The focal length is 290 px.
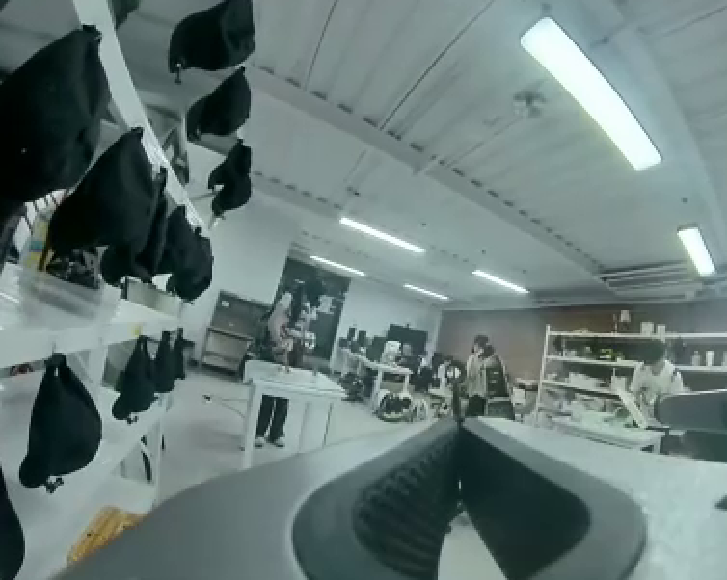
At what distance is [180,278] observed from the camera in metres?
1.07

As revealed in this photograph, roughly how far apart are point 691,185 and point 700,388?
8.805ft

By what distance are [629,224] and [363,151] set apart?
296.0 centimetres

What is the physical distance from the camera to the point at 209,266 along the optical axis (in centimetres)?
125.9

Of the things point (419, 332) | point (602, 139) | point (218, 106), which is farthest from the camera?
point (419, 332)

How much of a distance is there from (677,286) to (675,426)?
4.50m

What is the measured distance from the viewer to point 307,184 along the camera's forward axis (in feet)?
12.69

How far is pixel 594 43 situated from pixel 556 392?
4687mm

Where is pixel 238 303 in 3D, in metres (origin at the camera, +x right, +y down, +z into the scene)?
(-1.983, 0.215, 4.685)

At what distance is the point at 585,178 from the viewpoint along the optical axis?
1936 mm

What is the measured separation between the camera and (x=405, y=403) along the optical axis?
4269mm

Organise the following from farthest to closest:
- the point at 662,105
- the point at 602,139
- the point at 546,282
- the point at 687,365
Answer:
the point at 546,282, the point at 687,365, the point at 602,139, the point at 662,105

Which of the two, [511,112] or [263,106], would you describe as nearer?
[511,112]

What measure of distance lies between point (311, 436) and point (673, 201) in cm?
427.6

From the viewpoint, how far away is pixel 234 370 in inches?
185.84

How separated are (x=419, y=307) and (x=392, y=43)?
14.741 feet

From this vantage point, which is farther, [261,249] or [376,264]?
[376,264]

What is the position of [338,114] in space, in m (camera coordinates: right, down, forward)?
(-0.268, -1.435, 2.240)

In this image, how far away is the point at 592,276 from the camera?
3.33m

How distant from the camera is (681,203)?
155.6 centimetres

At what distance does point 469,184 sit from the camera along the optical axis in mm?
2644

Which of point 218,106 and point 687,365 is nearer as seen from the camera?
point 218,106

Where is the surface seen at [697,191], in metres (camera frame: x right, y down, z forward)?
(2.745, -0.858, 1.336)
